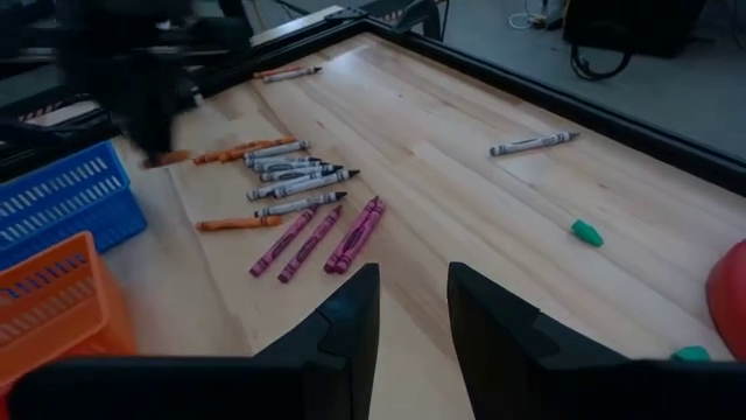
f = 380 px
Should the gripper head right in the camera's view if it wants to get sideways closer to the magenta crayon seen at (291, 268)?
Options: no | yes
no

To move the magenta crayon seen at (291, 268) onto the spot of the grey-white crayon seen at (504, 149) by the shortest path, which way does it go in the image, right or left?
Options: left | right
right

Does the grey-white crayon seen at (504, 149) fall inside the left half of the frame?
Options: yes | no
no

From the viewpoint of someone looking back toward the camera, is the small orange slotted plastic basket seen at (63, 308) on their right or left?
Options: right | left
right

